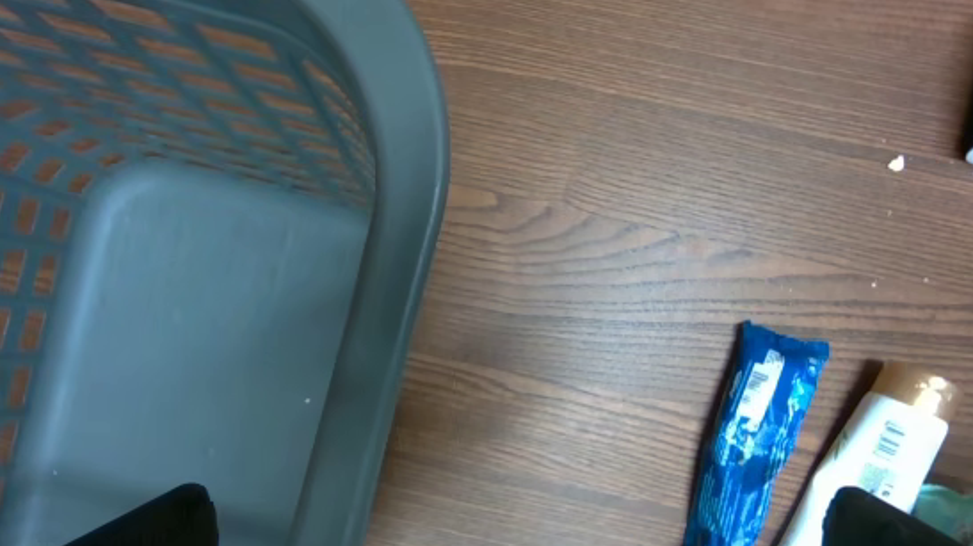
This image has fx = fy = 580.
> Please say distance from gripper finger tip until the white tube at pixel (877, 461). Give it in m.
Something like 0.372m.
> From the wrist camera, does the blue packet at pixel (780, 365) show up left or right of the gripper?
The answer is right.
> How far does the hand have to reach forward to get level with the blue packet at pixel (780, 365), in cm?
Around 26.0cm forward.
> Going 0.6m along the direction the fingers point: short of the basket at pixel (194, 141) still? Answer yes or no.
No.
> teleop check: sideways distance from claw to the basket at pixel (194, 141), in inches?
It's 7.3in to the left.
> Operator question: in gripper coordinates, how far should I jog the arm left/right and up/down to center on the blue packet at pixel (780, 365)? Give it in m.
Move 0.179m to the right and 0.127m down.
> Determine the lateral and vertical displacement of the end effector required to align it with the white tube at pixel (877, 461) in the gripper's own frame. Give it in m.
You'd move 0.239m to the right and 0.178m down.
